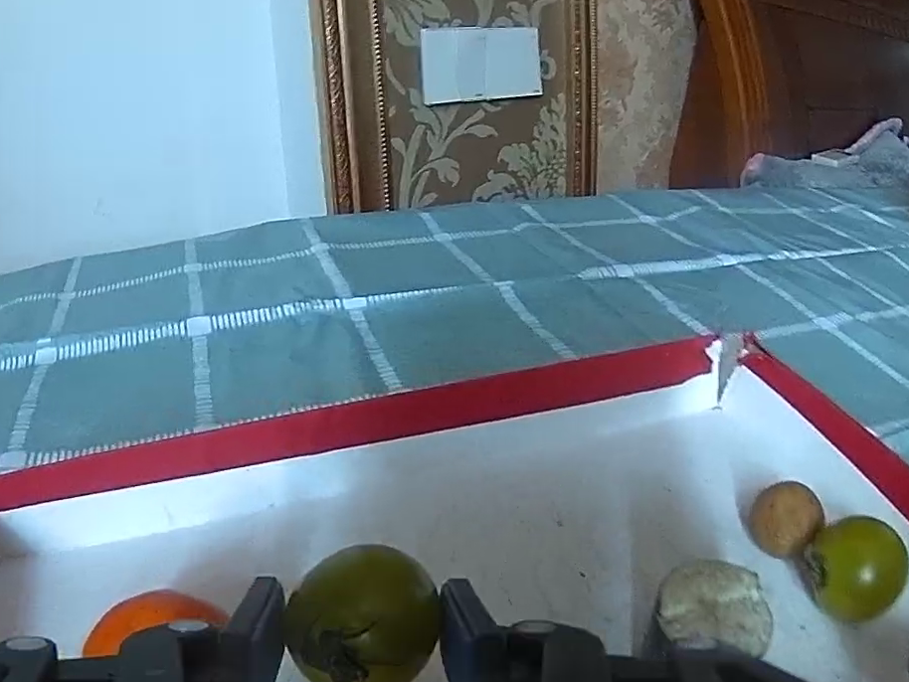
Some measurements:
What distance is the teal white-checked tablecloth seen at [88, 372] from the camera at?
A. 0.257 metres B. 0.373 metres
B
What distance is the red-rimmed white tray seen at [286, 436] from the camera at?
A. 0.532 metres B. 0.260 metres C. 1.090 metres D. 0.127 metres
B
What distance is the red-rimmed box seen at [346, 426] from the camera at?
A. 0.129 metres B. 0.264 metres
B
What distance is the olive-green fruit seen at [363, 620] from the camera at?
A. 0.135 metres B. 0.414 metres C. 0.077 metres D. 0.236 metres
A
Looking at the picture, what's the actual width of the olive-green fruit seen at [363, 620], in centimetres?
3.2 centimetres
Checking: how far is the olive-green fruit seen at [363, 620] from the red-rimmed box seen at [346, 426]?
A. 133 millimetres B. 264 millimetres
A
